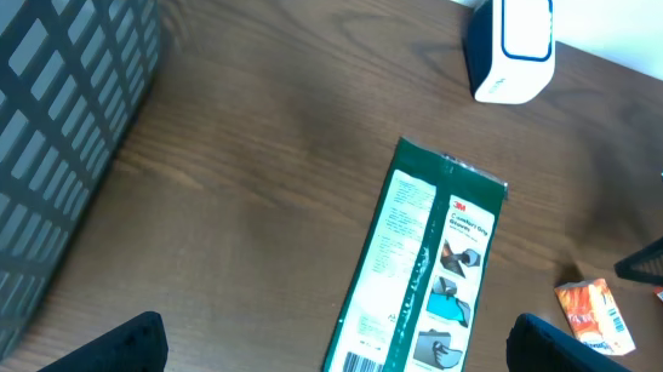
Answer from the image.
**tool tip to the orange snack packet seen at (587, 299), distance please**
About 424 millimetres straight-line.

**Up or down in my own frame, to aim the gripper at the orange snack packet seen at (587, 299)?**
Shift down.

